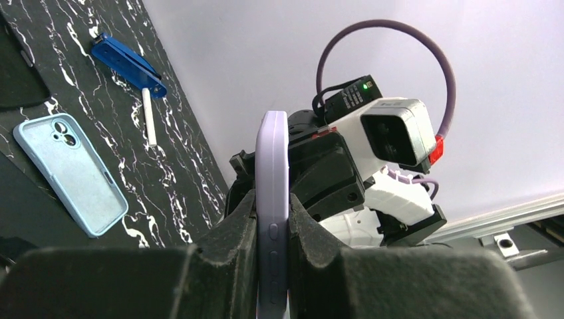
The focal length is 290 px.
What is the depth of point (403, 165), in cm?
21.5
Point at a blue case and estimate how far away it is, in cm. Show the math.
Pixel: (52, 139)
Edge pixels: (37, 119), (114, 223)
Apparent span = √((114 − 37)² + (223 − 119)²) = 129 px
Actual span ≈ 15.2 cm
Depth = focal length × actual span ÷ apparent span = 290 × 15.2 ÷ 129 = 34.2 cm
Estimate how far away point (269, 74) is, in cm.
73.6
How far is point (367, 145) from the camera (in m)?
0.237
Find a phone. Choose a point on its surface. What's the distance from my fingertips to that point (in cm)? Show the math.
Where the fingertips would meet: pixel (272, 196), depth ≈ 14.9 cm
Phone: pixel (271, 153), depth ≈ 10.5 cm
Forward = object depth − fingertip depth = 10.5 − 14.9 = -4.4 cm
Right of the fingertips ≈ 0.0 cm
Down from the fingertips ≈ -2.1 cm
Total distance = √(forward² + right² + down²) = √((-4.4)² + 0.0² + (-2.1)²) = 4.9 cm
